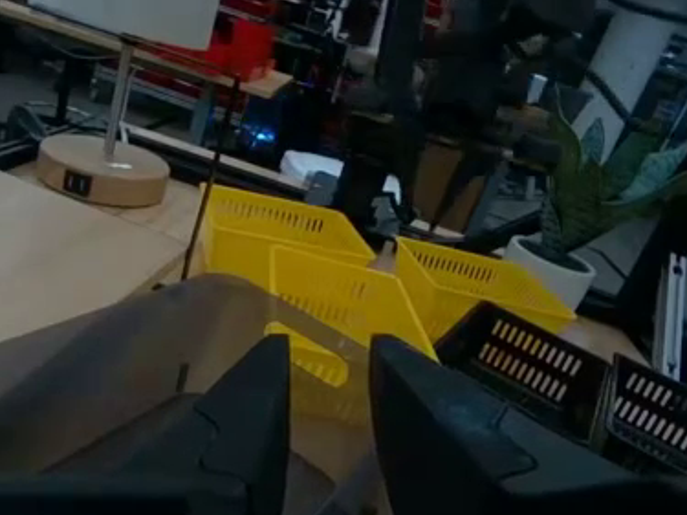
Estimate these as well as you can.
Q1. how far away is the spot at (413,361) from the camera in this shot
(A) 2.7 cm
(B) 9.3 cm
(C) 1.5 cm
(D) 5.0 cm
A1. B

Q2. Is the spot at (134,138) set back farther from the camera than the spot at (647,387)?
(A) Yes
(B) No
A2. A

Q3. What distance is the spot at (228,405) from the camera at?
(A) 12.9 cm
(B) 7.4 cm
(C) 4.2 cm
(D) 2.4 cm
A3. B

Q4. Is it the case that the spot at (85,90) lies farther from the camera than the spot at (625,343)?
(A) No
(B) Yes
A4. B

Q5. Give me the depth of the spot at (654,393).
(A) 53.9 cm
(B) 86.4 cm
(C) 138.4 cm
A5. A

